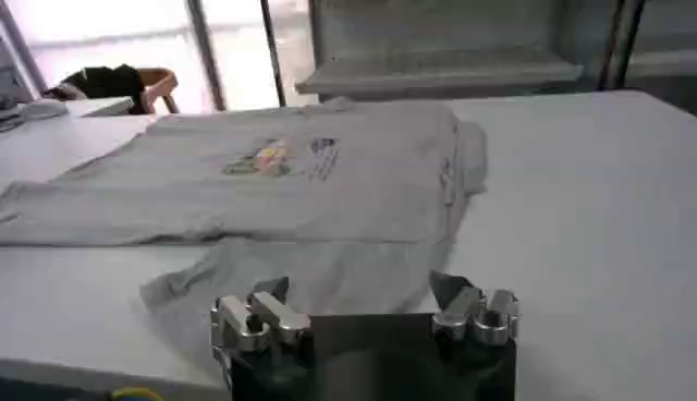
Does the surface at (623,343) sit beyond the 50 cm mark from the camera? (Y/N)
N
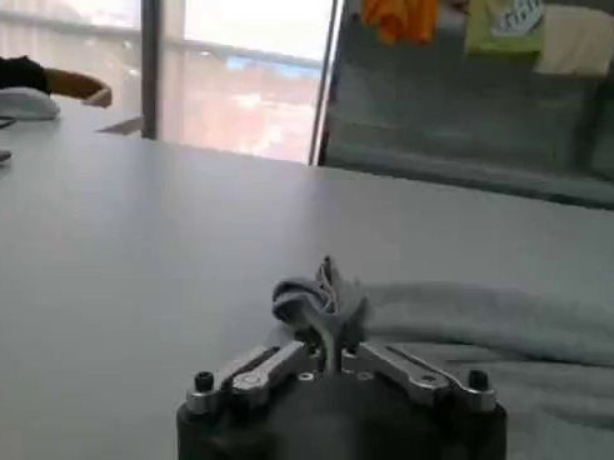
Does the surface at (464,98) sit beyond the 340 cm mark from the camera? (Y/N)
N
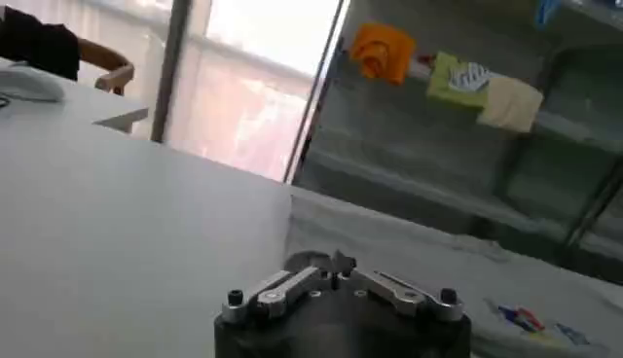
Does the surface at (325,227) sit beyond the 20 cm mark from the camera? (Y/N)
Y
